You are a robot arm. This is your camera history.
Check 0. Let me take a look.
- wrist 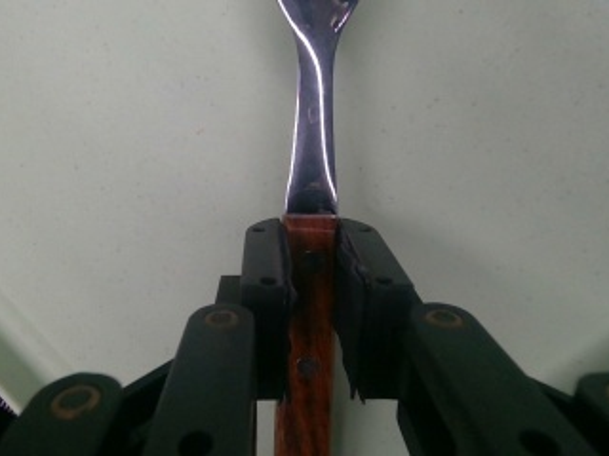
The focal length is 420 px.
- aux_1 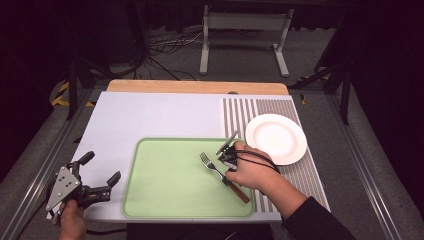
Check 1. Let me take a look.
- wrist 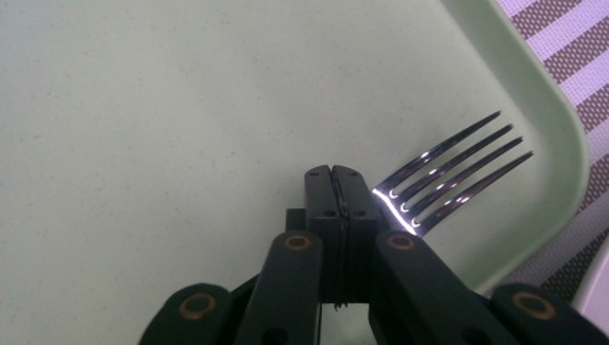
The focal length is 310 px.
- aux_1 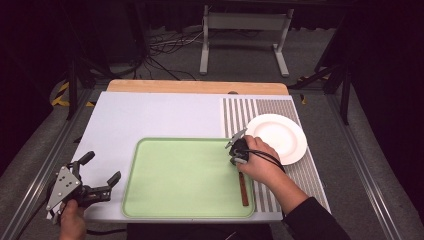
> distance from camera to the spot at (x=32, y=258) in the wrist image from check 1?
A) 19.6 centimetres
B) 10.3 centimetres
B)
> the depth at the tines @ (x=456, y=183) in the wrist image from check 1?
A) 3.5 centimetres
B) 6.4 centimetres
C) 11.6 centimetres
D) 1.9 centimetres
C)
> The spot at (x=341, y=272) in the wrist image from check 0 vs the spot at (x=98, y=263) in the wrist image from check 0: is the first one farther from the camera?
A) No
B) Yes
A)
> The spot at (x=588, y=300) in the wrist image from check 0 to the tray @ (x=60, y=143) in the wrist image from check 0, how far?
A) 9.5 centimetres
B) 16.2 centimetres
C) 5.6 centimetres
B)
